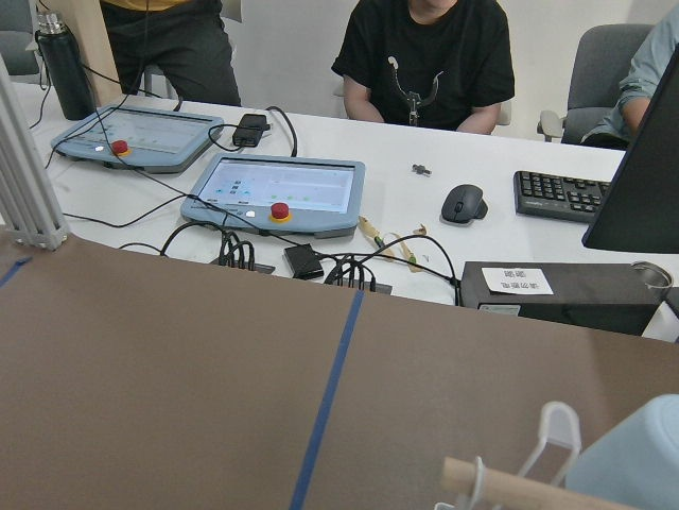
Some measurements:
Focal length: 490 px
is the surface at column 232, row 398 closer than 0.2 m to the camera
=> No.
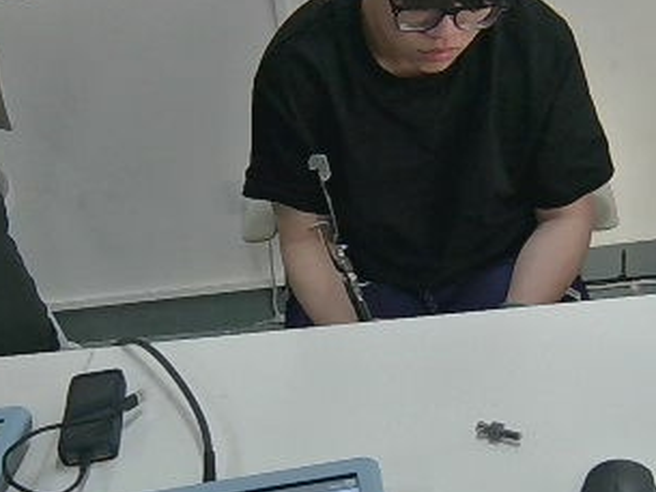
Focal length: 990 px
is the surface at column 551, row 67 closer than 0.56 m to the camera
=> No.
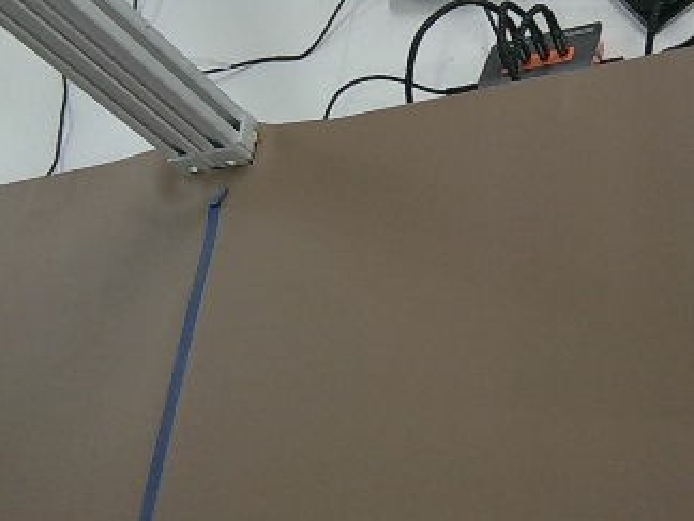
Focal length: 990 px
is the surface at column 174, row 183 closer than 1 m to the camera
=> Yes.
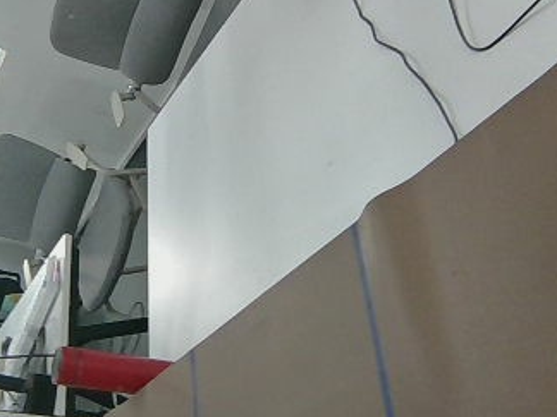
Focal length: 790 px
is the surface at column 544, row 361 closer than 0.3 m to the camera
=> No.
